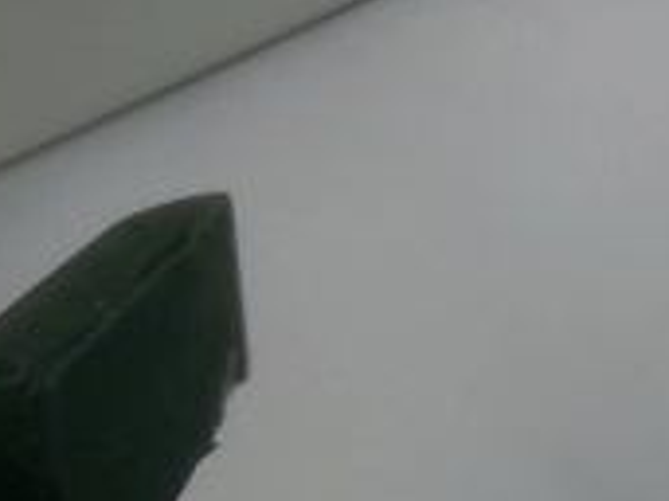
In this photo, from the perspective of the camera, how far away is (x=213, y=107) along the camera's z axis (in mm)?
380

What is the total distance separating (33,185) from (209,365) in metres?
0.303

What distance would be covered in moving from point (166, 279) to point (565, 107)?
26.9 cm

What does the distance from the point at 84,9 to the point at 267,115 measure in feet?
0.265

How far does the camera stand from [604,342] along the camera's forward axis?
236 millimetres

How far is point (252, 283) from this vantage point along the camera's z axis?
292 mm

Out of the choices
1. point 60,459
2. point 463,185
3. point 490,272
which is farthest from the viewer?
point 463,185

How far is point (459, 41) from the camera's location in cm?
37.6

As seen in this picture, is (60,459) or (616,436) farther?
(616,436)

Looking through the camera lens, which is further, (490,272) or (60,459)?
(490,272)

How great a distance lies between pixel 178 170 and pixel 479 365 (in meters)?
0.162

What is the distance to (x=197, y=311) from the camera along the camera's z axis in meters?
0.084

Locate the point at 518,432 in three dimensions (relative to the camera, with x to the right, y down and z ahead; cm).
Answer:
(4.9, 4.8, 22.3)

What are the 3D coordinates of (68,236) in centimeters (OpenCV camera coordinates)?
(-9.3, -0.6, 33.7)

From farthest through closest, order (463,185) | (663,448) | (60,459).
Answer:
1. (463,185)
2. (663,448)
3. (60,459)

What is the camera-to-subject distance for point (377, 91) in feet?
1.183

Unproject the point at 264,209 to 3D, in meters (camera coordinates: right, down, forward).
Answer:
(-0.023, -0.015, 0.320)

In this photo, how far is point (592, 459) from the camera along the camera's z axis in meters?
0.211

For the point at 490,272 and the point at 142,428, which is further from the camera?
the point at 490,272

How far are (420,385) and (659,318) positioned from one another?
71 mm

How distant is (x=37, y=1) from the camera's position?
1.144 ft

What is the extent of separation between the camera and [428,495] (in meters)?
0.218

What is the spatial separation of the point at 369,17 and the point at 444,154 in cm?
12.2
